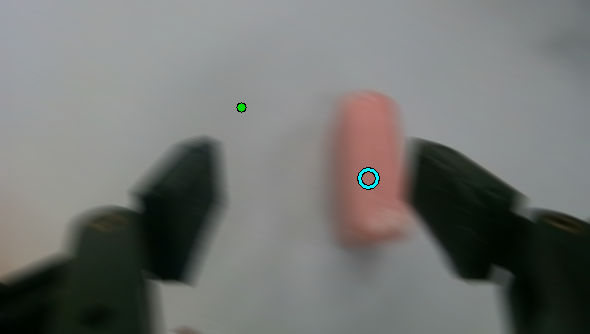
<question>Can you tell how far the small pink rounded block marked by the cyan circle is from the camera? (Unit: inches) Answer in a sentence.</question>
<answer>I'd estimate 5.6 in.</answer>
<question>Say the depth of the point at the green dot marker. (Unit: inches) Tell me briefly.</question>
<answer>About 8.3 in from the camera.</answer>
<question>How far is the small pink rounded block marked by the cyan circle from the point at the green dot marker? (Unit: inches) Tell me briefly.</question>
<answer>roughly 4.3 in</answer>
